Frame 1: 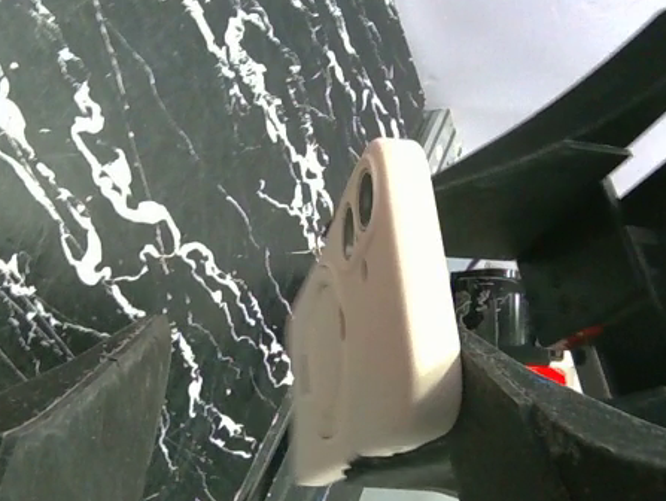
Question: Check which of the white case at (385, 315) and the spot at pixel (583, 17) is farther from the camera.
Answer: spot at pixel (583, 17)

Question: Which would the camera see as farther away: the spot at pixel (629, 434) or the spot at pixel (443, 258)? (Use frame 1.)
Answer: spot at pixel (443, 258)

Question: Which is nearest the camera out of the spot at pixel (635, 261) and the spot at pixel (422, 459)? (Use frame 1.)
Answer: spot at pixel (422, 459)

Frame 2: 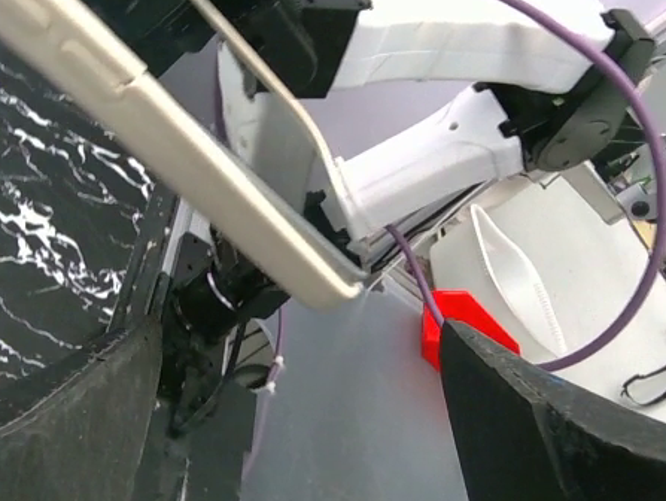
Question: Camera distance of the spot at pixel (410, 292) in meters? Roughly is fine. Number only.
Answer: 0.93

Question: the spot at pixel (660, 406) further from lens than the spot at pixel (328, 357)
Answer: yes

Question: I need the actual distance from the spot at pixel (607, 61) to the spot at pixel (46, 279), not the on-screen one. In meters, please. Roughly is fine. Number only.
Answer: 0.43

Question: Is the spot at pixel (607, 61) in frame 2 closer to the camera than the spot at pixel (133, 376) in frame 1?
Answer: no

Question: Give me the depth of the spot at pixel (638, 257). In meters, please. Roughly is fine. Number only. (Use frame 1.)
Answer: 0.18

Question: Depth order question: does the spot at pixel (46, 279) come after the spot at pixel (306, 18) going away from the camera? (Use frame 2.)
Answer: yes

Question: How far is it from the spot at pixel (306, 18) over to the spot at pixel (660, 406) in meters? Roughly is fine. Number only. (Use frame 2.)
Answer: 2.36

